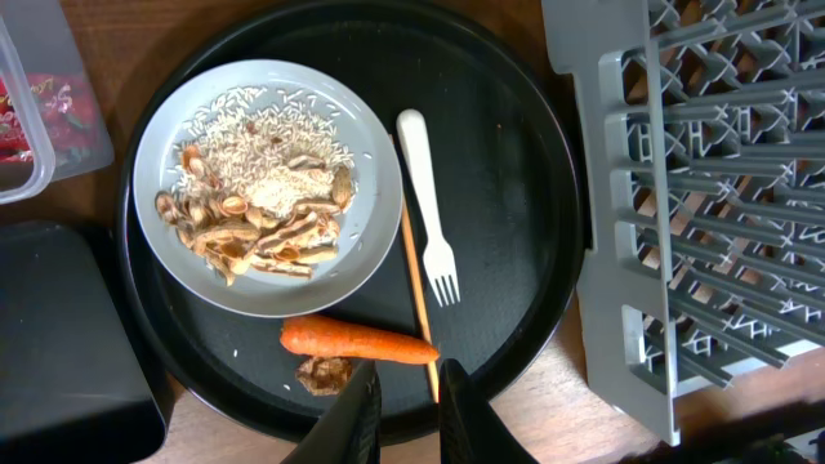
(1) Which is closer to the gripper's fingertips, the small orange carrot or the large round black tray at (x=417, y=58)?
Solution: small orange carrot
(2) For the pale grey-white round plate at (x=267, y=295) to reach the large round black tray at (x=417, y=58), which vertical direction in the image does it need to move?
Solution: up
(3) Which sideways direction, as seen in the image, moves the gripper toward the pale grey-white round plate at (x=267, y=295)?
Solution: left
